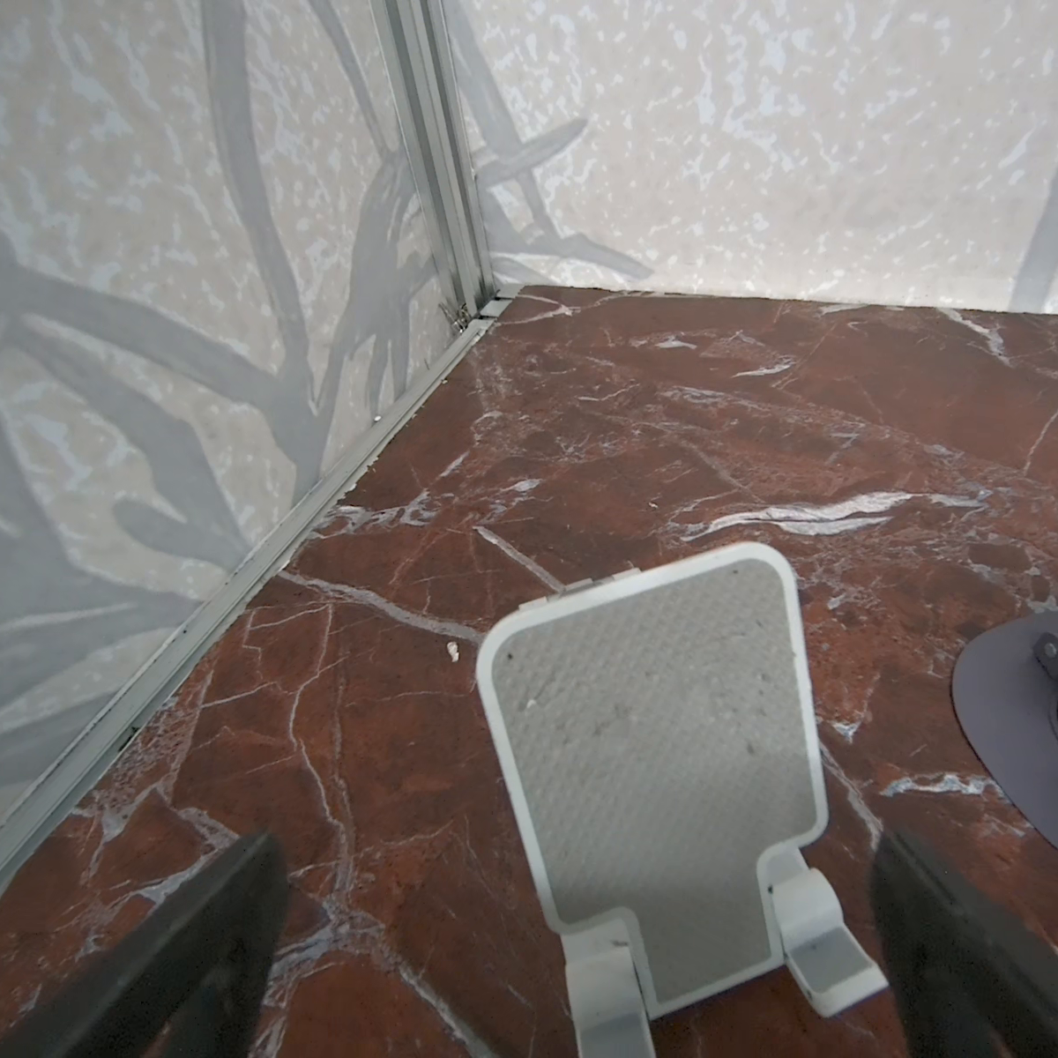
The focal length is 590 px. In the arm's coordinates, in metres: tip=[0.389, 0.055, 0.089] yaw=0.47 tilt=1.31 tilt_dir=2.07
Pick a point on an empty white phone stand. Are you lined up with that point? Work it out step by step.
Empty white phone stand: at (650, 733)
Going straight down, the gripper lands at: (602, 973)
Gap right in the image ≈ 0.014 m
Gap up in the image ≈ 0.028 m
Image right, in the arm's axes = (cos(yaw), sin(yaw)) = (cos(0.47), sin(0.47)) = (0.892, 0.453)
Image up, in the arm's axes = (-sin(yaw), cos(yaw)) = (-0.453, 0.892)
Move = gap right × image right + gap up × image up = 0.014 × (0.892, 0.453) + 0.028 × (-0.453, 0.892) = (0.000, 0.031) m
New position = tip + move = (0.389, 0.055) + (0.000, 0.031) = (0.389, 0.086) m
Length of the move = √(0.000² + 0.031²) = 0.031 m
Lined up (within 0.02 m)? 0.031 ≥ 0.02, so no
